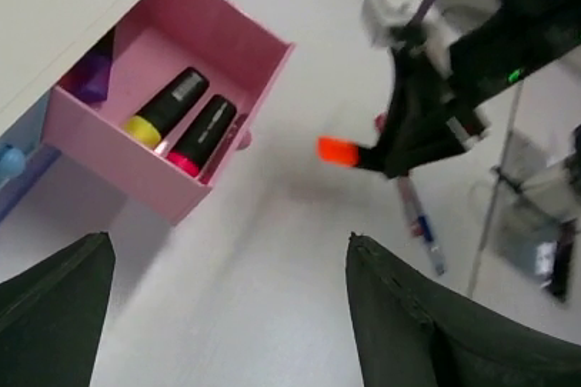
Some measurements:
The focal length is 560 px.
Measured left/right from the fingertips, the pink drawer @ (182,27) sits 0.046 m to the left.
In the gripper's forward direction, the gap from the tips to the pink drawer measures 0.309 m.
